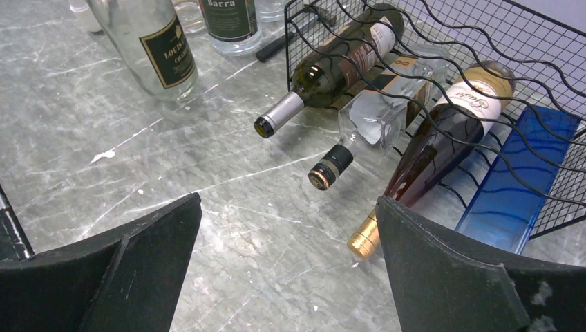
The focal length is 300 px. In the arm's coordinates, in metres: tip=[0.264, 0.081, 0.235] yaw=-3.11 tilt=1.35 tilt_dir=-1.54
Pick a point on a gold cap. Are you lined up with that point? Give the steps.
Gold cap: at (365, 240)
Where the gripper would land if it went straight down: (289, 271)
Error right in the image ≈ 0.082 m
Error up in the image ≈ 0.026 m
Image right, in the arm's axes = (cos(yaw), sin(yaw)) = (cos(-3.11), sin(-3.11)) = (-1.000, -0.032)
Image up, in the arm's axes = (-sin(yaw), cos(yaw)) = (0.032, -1.000)
Move = error right · image right + error up · image up = 0.082 · (-1.000, -0.032) + 0.026 · (0.032, -1.000) = (-0.081, -0.029) m
New position = tip + move = (0.264, 0.081) + (-0.081, -0.029) = (0.183, 0.052) m
Distance to move = √((-0.081)² + (-0.029)²) = 0.086 m
Lined up (within 0.02 m)? 0.086 ≥ 0.02, so no
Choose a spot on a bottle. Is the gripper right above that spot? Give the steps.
Bottle: at (326, 75)
Where the gripper would land if it went straight down: (289, 271)
Error right in the image ≈ 0.046 m
Error up in the image ≈ 0.240 m
Image right, in the arm's axes = (cos(yaw), sin(yaw)) = (cos(-3.11), sin(-3.11)) = (-1.000, -0.032)
Image up, in the arm's axes = (-sin(yaw), cos(yaw)) = (0.032, -1.000)
Move = error right · image right + error up · image up = 0.046 · (-1.000, -0.032) + 0.240 · (0.032, -1.000) = (-0.038, -0.241) m
New position = tip + move = (0.264, 0.081) + (-0.038, -0.241) = (0.226, -0.160) m
Distance to move = √((-0.038)² + (-0.241)²) = 0.244 m
Lined up (within 0.02 m)? 0.244 ≥ 0.02, so no
